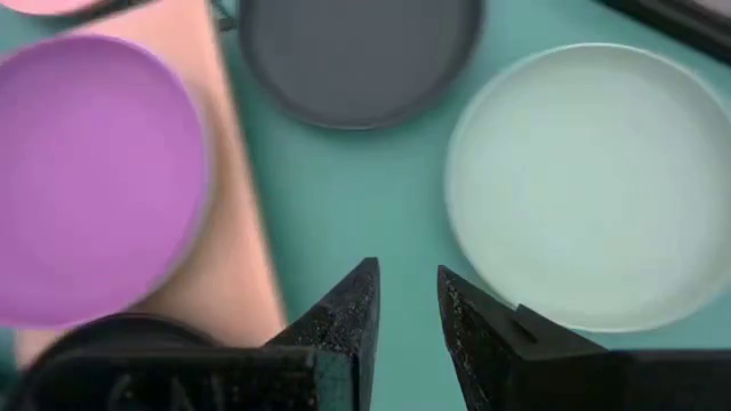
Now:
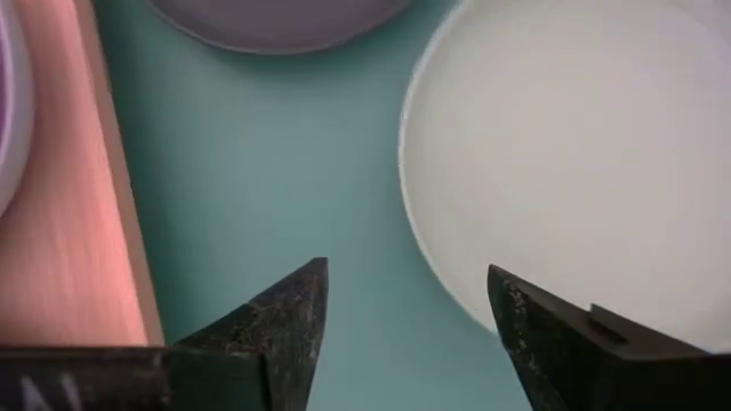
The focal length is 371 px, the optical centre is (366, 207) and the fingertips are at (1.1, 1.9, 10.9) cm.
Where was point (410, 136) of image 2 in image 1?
[456, 176]
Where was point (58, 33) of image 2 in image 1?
[223, 125]
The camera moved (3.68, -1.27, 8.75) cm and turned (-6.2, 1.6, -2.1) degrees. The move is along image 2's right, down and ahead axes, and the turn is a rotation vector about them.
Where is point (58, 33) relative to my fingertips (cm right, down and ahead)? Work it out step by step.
In image 1: (223, 125)
Lens distortion: small
Without the rotation = (223, 125) rotated by (6.2, -1.6, 2.1) degrees = (210, 75)
Parallax in x = 210 - 58 = 152 px
Pixels from centre = 210 - 366 = -156 px
Depth = (focal length * move right - pixels from centre * move ahead) / parallax = (371 * 3.68 - (-156) * 8.75) / 152 = (1365.28 - (-1365)) / 152 = 2730.28 / 152 = 18.0 cm
Right of the camera ≈ -15.2 cm
Down from the camera ≈ -8.6 cm
Offset = (right, down, depth) - fingertips = (-15.2, -8.6, 18.0) - (1.1, 1.9, 10.9) = (-16.3, -10.5, 7.1) cm
Between the fingers? no
